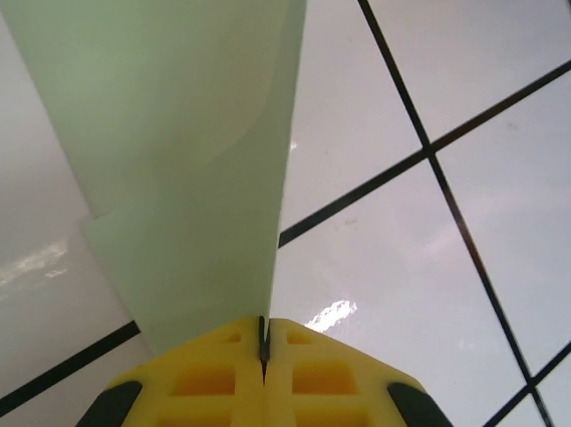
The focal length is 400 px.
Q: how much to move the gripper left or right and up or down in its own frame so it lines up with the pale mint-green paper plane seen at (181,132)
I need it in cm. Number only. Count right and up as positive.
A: [-2.4, 3.8]
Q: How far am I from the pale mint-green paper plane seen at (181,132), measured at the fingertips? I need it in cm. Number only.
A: 5.9
